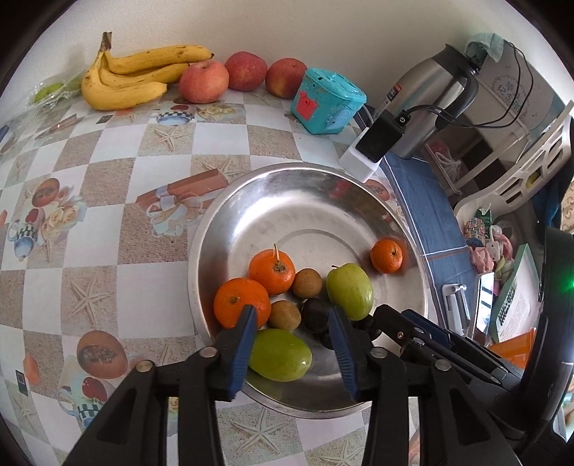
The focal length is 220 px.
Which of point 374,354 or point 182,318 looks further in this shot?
point 182,318

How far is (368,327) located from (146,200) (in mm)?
237

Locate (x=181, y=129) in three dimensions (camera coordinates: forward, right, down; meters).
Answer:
(0.229, -0.130, -0.130)

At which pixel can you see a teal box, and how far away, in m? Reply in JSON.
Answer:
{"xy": [327, 102], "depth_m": 0.255}

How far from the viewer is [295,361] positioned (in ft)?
0.433

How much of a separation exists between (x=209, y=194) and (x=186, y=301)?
10.4 centimetres

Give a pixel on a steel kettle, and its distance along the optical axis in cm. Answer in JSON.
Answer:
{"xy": [427, 99], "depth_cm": 29.0}

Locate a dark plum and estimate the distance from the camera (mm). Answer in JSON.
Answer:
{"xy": [315, 315], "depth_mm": 162}

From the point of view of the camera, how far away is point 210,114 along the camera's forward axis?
25.9 cm

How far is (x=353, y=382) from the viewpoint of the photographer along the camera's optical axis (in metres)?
0.064

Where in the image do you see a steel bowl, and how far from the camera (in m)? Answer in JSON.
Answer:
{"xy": [305, 201], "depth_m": 0.234}

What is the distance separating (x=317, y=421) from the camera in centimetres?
13.7

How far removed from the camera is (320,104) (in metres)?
0.263

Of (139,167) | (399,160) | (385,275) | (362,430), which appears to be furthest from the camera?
(399,160)

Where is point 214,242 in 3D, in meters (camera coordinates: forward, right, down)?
(0.164, -0.056, 0.007)

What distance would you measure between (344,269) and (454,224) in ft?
1.174

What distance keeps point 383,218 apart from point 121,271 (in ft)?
0.892

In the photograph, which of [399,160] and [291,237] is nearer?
[291,237]

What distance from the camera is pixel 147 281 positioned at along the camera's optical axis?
0.151 meters

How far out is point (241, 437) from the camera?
4.49 inches

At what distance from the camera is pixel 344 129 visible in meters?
0.352
